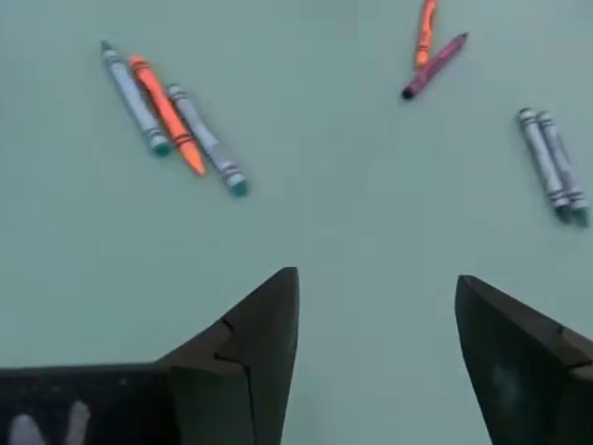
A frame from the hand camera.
The purple crayon at (441,59) — how much sideways and how much up or down to line up (centimetres)? Answer in JSON. Count right and down as positive.
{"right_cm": 6.1, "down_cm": -6.6}

How deep is the orange crayon at (142,69) relative to the fingertips, in the gripper's pointing direction (centimetres)? Answer in JSON.
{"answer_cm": 15.7}

How far should you strafe to line up with the blue-grey crayon at (213,148) (centimetres)? Answer in JSON. Use signs: + is right.
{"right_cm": -8.4}

What's the left-right and up-down distance between where the gripper is pointing and the orange crayon at (142,69) (centimetres)? Answer in JSON. Use signs: + is right and down.
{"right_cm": -13.0, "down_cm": -5.9}

How far should the end effector advance along its axis to be level with the blue-grey crayon at (213,148) (centimetres)? Answer in JSON.
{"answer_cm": 13.0}

How far ahead, along the approach direction, is the purple crayon at (441,59) from the gripper fingers (centimetres)? Answer in JSON.
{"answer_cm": 22.3}

